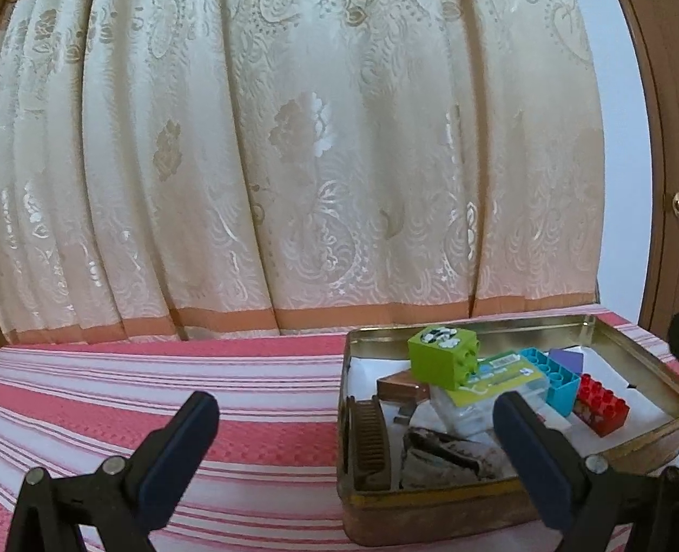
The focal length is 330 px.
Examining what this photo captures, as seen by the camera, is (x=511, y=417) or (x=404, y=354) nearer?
(x=511, y=417)

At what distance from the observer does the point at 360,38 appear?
15.02 inches

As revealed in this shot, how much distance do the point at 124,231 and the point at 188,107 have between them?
18.1cm

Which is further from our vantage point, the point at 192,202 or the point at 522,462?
the point at 192,202

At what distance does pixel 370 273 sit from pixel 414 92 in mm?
242

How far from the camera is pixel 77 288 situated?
1.314 ft

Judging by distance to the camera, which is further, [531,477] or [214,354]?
[214,354]

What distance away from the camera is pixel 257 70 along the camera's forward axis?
363 mm

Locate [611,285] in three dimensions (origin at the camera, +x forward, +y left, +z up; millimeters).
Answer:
(515, -562, -8)

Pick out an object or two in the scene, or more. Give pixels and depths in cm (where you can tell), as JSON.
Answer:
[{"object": "teal brick", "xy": [554, 382], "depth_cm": 20.5}, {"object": "brown comb", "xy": [370, 444], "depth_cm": 20.3}, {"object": "red brick", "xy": [601, 406], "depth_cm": 18.8}, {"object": "gold metal tin", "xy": [651, 363]}, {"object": "clear labelled case", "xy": [494, 385]}, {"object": "purple block", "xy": [570, 360]}]

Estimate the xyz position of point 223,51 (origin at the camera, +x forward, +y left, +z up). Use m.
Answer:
(0.326, 0.147, 0.283)

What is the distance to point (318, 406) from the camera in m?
0.286

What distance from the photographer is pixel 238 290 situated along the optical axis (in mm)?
420

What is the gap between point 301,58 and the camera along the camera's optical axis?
13.16 inches

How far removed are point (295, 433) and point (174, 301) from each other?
0.973ft

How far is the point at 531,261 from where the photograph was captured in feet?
1.411

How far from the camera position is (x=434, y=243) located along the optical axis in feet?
1.378

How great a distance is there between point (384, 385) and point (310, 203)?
240mm
